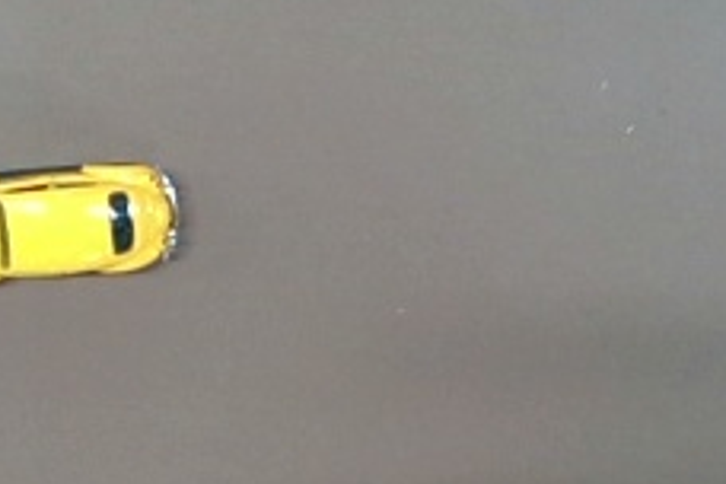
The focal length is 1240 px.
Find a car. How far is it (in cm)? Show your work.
Pixel: (42, 227)
Edges: (42, 173), (52, 277)
Apparent size = sqrt((52 - 42)**2 + (277 - 173)**2) = 104 px
Physical size ~ 4.4 cm
Distance from the camera = focal length * physical size / apparent size = 1240 * 4.4 / 104 = 52.5 cm
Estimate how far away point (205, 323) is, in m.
0.554
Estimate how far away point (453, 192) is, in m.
0.544
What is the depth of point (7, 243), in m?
0.503
